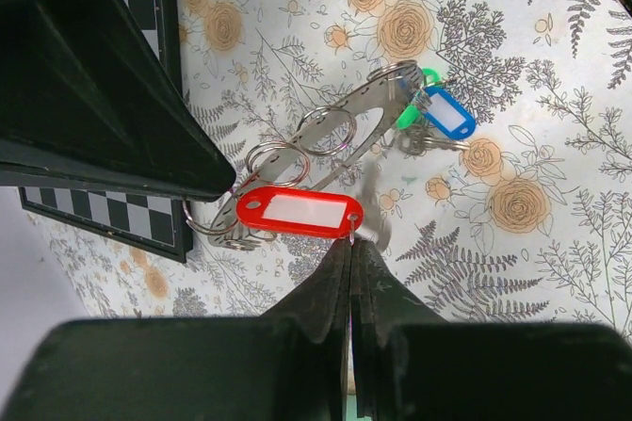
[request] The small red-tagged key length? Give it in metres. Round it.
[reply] 0.05 meters.
